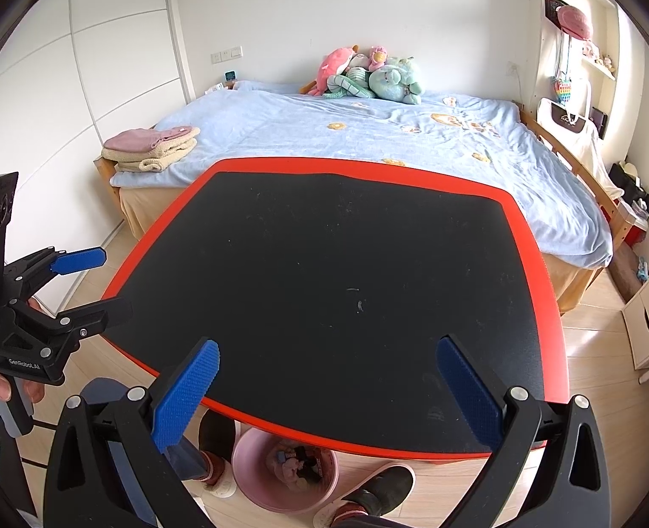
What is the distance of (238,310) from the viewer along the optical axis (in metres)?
0.312

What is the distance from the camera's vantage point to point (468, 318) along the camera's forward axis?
0.923 feet

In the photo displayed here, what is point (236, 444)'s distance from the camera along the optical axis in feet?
1.320

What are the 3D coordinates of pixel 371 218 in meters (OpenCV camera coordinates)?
(0.075, -0.072, 0.410)

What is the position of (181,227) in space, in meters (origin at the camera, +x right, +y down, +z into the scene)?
(-0.268, -0.069, 0.435)

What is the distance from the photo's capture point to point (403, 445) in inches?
7.77

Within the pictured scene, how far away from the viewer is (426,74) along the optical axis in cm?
114.0

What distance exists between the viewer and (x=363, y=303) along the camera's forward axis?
1.015 ft

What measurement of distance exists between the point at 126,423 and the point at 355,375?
23.2 centimetres

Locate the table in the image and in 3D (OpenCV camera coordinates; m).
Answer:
(534,262), at (0.343, -0.003, 0.326)

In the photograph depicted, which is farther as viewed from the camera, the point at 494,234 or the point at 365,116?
the point at 365,116

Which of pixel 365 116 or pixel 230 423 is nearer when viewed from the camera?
pixel 230 423

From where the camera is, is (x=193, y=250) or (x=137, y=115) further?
(x=137, y=115)

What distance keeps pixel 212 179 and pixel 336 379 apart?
508 millimetres

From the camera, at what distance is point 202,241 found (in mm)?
403

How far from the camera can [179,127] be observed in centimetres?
79.0

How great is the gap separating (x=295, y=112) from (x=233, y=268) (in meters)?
0.949

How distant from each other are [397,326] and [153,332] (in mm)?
317
